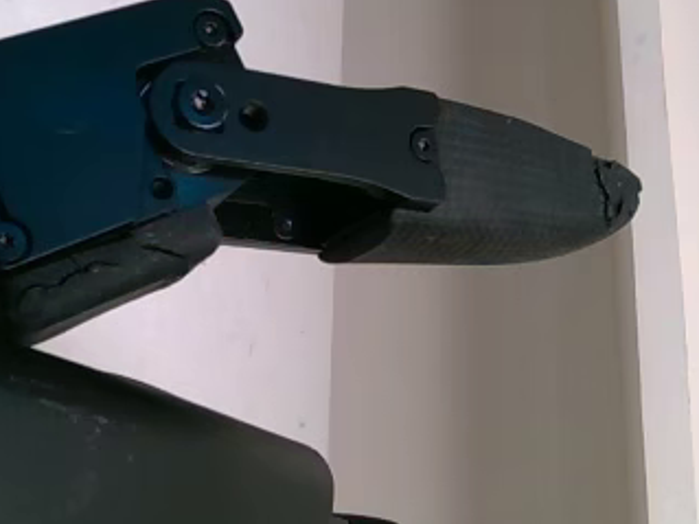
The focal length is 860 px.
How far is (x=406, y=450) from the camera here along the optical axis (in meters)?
0.592

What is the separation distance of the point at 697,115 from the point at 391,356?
0.282 meters

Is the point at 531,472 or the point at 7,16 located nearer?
the point at 7,16

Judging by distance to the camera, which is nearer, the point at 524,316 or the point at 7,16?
the point at 7,16

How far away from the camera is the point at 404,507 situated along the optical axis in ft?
1.916

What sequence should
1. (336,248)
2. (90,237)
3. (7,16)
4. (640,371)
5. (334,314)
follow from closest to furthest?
(90,237)
(336,248)
(7,16)
(640,371)
(334,314)

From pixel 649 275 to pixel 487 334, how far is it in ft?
0.385

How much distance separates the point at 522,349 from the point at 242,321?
205 millimetres

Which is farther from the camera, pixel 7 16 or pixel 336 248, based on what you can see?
pixel 7 16

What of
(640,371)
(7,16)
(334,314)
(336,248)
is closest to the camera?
(336,248)

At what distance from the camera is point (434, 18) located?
2.327ft

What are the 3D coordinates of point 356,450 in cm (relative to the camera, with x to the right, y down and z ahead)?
(0.3, 13.0, 60.2)

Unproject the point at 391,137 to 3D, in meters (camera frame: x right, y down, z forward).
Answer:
(0.004, -0.014, 0.097)

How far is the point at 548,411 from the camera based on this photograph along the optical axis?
566 mm

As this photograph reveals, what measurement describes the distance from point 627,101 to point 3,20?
1.279 feet

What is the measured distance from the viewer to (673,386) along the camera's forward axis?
0.501 metres

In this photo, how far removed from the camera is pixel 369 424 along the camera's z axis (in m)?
0.603

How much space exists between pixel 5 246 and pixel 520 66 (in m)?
0.638

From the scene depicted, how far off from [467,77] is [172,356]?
15.46 inches

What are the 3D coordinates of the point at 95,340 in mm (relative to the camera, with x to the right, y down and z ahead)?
(-98, 31, 325)

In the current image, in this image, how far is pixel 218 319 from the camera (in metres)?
0.440

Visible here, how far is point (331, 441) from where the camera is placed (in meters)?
0.609

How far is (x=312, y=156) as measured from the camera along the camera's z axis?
0.298 ft
